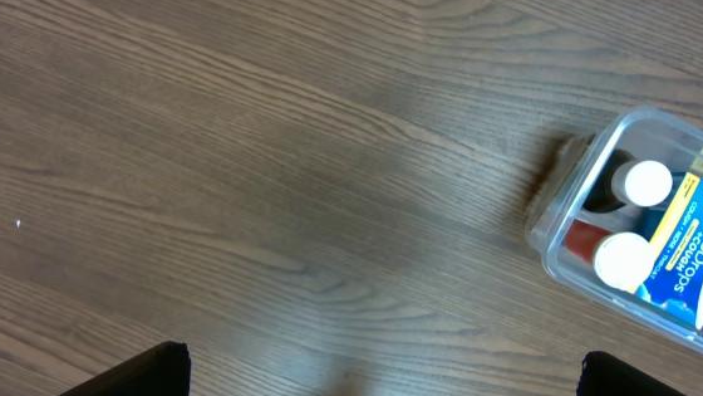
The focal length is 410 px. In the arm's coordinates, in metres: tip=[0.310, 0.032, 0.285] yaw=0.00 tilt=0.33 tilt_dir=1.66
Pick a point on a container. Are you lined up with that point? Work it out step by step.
Container: pixel (650, 136)
Spot straight below the gripper: (391, 218)
Offset right in the image ≈ 0.186 m
Offset up in the image ≈ 0.072 m
Image right, in the arm's axes = (cos(yaw), sin(yaw)) = (cos(0.00), sin(0.00)) = (1.000, 0.000)
Image up, in the arm's axes = (-sin(yaw), cos(yaw)) = (0.000, 1.000)
Move = offset right · image right + offset up · image up = 0.186 · (1.000, 0.000) + 0.072 · (0.000, 1.000) = (0.186, 0.072) m
Goal = tip + move = (0.310, 0.032) + (0.186, 0.072) = (0.496, 0.104) m
Distance to move = √(0.186² + 0.072²) = 0.199 m
Lined up (within 0.02 m)? 0.199 ≥ 0.02, so no
